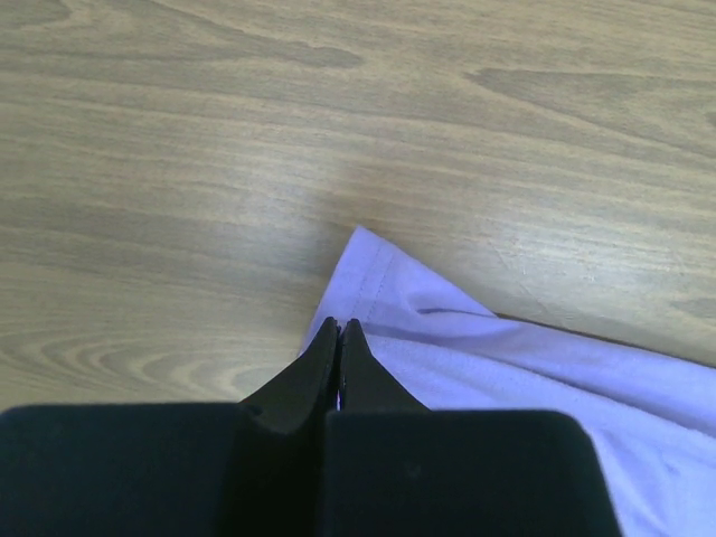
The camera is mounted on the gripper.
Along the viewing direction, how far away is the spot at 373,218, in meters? Depth: 0.214 meters.
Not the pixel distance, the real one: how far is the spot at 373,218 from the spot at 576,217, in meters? Somewhere around 0.102 meters.
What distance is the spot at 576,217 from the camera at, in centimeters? It's 21.7 centimeters away.
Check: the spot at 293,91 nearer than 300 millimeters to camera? yes
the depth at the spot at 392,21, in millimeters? Roughly 203 millimeters from the viewpoint.
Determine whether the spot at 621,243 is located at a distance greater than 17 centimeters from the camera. yes
